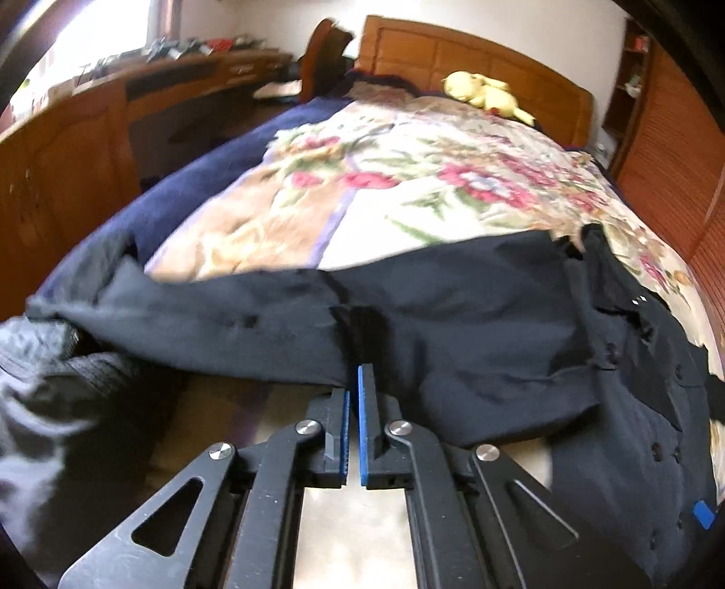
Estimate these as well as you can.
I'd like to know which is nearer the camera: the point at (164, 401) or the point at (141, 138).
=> point at (164, 401)
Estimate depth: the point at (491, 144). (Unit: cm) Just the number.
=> 75.3
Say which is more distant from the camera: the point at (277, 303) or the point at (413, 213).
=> point at (413, 213)
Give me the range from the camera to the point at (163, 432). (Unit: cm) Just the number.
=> 12.6
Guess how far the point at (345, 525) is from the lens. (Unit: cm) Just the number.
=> 11.2
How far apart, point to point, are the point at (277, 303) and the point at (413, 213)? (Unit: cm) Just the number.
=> 21.5
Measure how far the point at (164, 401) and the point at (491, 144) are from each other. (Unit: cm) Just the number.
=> 104.1
